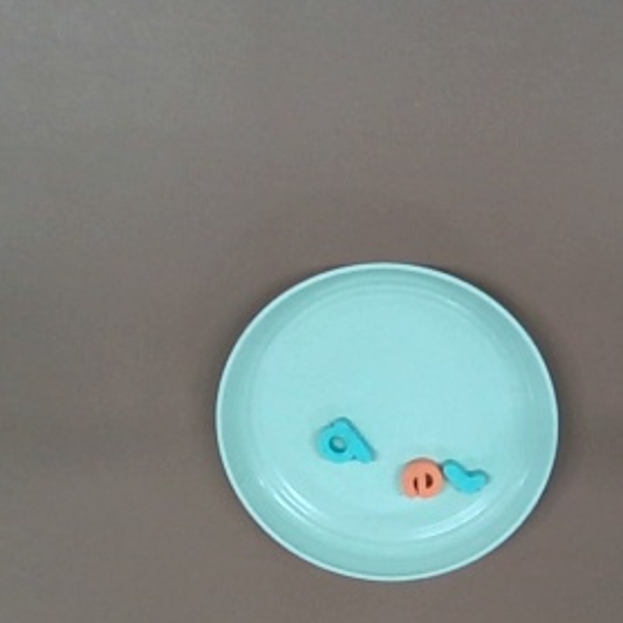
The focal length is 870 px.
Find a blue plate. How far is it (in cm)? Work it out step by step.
Position in the image: (397, 350)
Edge pixels: (218, 422), (556, 422)
Size in the image = 556 - 218 = 338 px
Real size: about 19.7 cm
Depth = focal length * real size / size in the image = 870 * 19.7 / 338 = 50.7 cm
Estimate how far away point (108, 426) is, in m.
0.537
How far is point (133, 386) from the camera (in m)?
0.527
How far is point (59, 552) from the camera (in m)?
0.570
